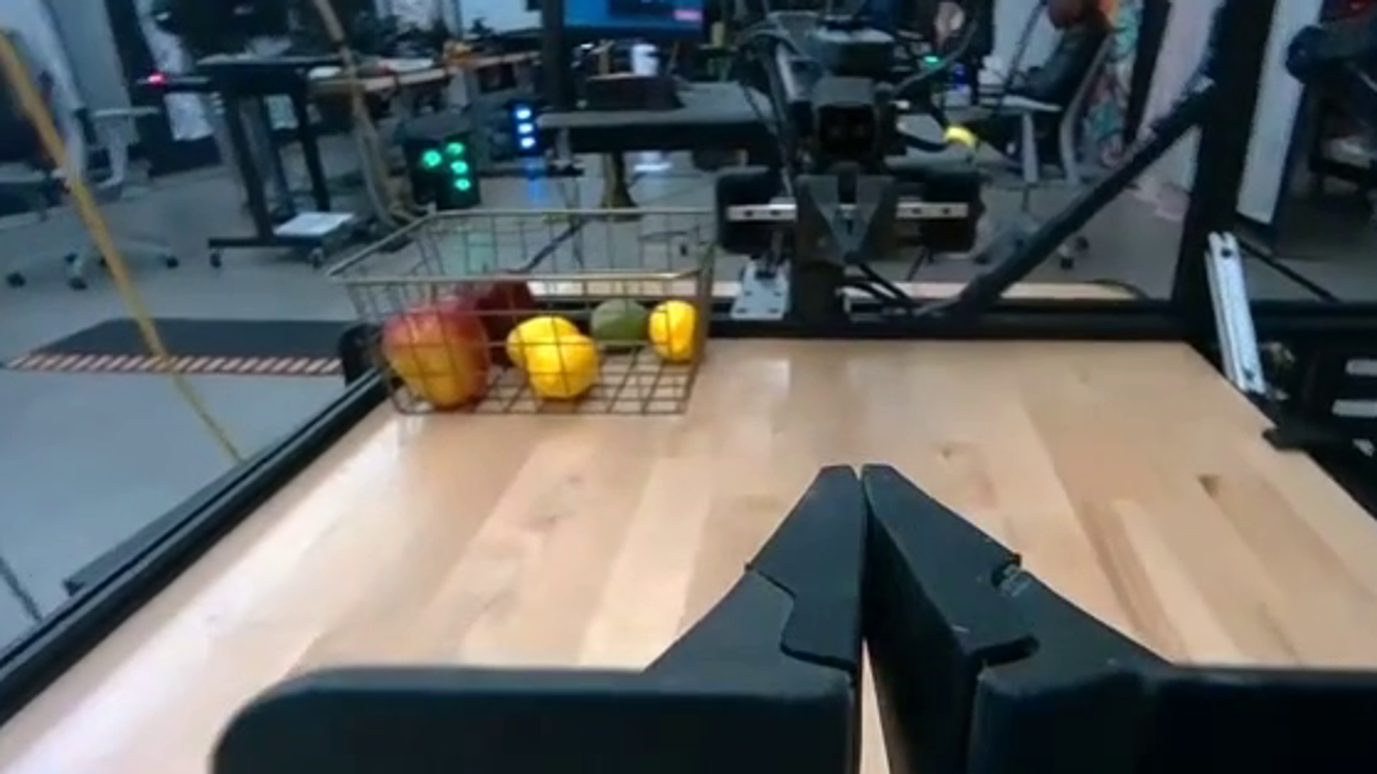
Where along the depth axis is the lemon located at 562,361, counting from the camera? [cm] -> Approximately 65.5 centimeters
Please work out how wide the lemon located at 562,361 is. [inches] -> Approximately 2.3 inches
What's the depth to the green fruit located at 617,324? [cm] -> Approximately 74.9 centimeters
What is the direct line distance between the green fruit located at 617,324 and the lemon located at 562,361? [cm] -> Approximately 10.4 centimeters
